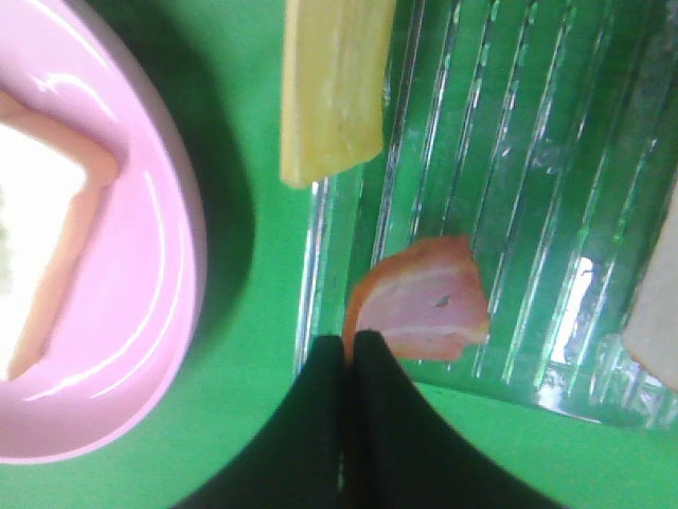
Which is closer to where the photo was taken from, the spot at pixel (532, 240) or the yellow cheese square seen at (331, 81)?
yellow cheese square seen at (331, 81)

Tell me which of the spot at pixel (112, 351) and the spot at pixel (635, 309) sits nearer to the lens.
spot at pixel (635, 309)

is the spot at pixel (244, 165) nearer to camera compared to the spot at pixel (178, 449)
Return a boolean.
true

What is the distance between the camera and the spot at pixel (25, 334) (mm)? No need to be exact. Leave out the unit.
213

